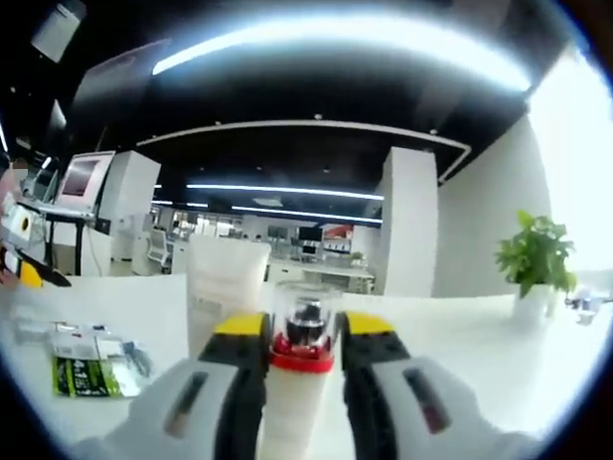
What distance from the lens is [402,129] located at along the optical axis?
234.4cm

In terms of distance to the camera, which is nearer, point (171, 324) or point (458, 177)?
point (171, 324)

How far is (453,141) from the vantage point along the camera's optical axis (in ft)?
7.287

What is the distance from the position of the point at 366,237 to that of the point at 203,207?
386.0 centimetres

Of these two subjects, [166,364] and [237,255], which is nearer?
[237,255]

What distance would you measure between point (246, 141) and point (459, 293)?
399.9 centimetres

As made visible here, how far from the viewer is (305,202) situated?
4.564m

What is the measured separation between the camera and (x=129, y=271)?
2.627m

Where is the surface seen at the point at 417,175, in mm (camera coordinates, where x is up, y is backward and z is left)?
(827, -2799, -1713)

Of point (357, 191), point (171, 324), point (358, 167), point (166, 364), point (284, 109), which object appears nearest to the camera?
point (166, 364)

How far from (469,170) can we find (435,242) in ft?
4.179

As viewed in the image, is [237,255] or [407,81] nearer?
[237,255]

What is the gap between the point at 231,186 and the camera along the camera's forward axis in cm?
447.8

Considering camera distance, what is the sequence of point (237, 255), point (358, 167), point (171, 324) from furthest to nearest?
point (358, 167)
point (171, 324)
point (237, 255)

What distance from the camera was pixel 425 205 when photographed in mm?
2722

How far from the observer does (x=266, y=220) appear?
15.011 feet

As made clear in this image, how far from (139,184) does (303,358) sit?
195.66 inches

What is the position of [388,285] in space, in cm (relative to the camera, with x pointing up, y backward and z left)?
(-72.4, -248.6, -106.7)

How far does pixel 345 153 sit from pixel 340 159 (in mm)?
196

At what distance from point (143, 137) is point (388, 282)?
16.434 feet

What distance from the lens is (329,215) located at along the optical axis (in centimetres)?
456.4

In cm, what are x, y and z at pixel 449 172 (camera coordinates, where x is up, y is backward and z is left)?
(95.4, -282.2, -242.7)

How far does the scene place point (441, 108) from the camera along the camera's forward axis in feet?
5.820
